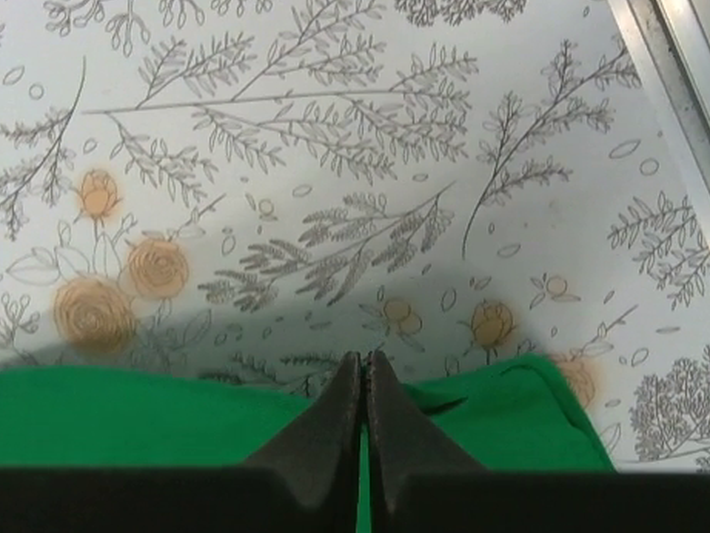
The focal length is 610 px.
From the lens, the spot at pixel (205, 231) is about 255 mm away.
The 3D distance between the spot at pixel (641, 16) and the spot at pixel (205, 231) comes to 184 mm.
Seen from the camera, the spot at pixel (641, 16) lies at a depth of 211 mm.
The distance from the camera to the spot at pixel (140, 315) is 269 mm.
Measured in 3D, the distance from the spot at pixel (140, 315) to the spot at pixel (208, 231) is 51 mm.
